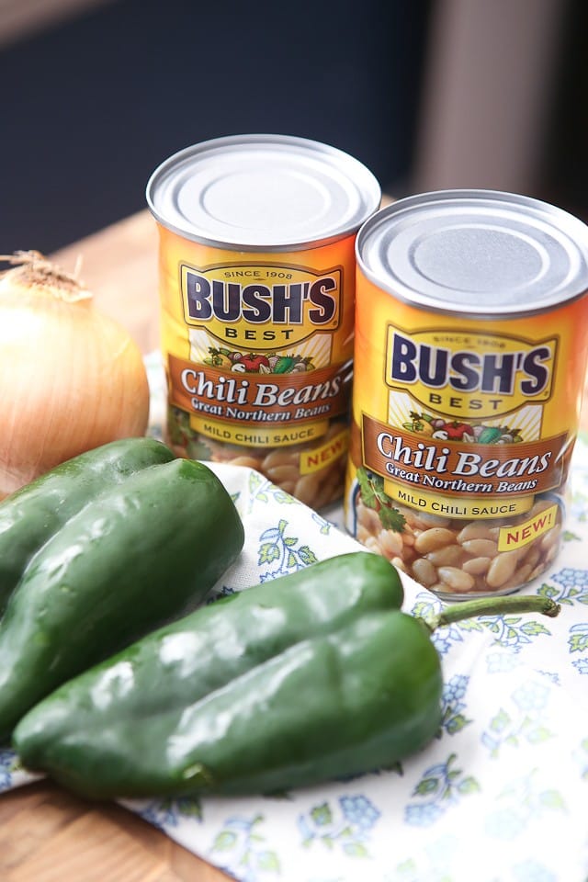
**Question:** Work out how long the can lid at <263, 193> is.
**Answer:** 7.6 cm

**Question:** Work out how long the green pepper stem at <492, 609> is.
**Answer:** 4.0 cm

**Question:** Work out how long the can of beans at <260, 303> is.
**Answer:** 11.3 cm

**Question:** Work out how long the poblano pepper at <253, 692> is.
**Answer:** 15.3 cm

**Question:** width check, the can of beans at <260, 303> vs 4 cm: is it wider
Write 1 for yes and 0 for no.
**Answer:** 1

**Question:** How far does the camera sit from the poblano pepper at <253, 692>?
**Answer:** 47.8 cm

